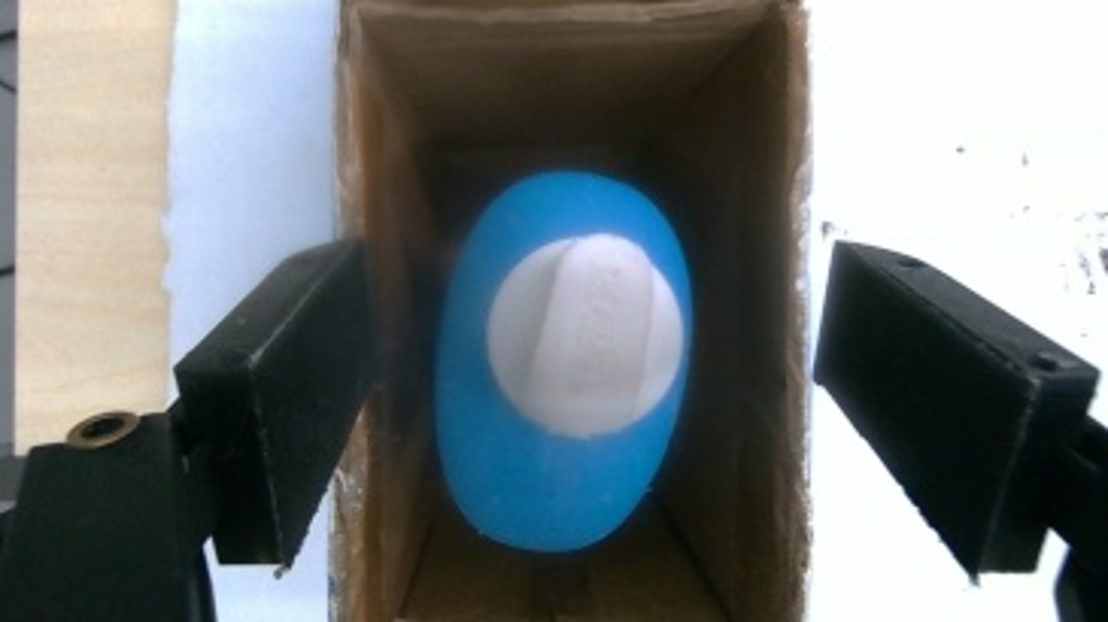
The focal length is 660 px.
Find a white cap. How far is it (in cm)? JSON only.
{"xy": [581, 323], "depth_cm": 10.2}
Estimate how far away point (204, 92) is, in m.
0.309
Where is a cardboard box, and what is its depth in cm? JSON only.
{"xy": [572, 37], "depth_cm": 15.4}
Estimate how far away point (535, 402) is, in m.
0.106
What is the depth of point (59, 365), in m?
0.314
